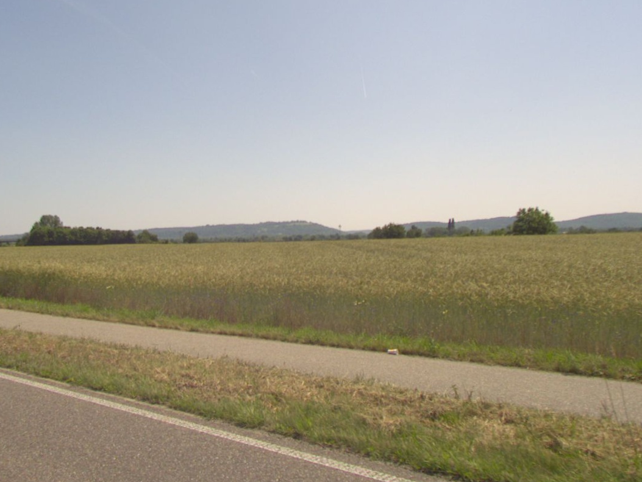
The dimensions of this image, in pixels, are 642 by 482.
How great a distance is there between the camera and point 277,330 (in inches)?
499

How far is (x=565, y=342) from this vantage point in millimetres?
10962

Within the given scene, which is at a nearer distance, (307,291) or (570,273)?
(307,291)

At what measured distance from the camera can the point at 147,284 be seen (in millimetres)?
16692

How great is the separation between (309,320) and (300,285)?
1.41 metres

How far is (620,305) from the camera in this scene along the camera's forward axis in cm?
1115

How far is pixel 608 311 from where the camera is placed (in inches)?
425

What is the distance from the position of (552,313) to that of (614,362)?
1.87 meters

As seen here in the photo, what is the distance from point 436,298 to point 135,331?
6.43 m

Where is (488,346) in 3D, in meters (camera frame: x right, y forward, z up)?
(2.74, 10.66, -1.71)

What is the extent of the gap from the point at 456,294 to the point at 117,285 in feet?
33.8

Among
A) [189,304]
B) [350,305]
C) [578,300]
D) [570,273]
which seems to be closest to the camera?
[578,300]

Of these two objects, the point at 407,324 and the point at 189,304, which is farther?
the point at 189,304

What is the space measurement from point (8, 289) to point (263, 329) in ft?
39.6

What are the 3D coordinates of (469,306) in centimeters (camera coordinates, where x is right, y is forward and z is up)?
(267, 1164, -117)

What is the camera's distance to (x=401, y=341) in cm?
1105

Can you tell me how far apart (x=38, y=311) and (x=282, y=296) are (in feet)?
23.9

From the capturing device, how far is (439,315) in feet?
40.7

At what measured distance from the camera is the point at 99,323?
14.6 m

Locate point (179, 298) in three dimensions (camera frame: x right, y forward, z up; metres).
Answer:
(-3.73, 15.63, -1.48)

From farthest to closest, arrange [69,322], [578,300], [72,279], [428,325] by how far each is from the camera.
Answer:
[72,279] > [69,322] > [428,325] > [578,300]

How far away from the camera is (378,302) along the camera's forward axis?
13.3 meters

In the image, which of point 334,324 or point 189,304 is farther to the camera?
point 189,304
